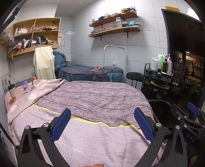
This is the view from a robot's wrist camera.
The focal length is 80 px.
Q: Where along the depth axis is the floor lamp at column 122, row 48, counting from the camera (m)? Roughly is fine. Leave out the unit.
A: 1.18
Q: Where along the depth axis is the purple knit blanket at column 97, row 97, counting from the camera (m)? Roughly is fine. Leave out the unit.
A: 0.44
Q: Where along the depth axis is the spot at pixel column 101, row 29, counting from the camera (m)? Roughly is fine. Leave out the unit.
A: 1.33
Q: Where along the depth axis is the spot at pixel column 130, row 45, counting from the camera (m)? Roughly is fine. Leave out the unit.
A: 1.23
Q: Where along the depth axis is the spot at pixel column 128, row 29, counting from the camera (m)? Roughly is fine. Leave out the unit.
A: 1.07
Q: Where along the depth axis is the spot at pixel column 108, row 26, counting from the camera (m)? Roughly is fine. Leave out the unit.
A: 1.38
